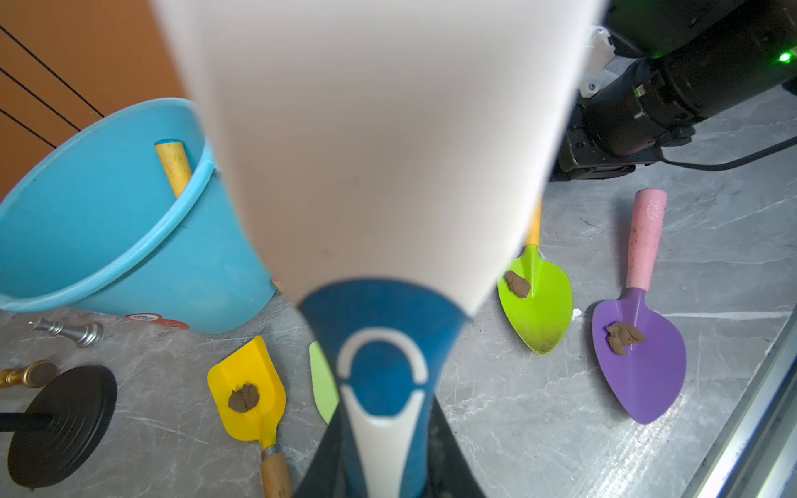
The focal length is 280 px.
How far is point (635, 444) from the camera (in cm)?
22.9
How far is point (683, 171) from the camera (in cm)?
33.2
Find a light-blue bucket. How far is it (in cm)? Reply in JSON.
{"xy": [109, 247], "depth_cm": 30.7}
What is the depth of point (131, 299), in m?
0.218
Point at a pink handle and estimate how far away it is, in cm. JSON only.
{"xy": [651, 198], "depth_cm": 28.4}
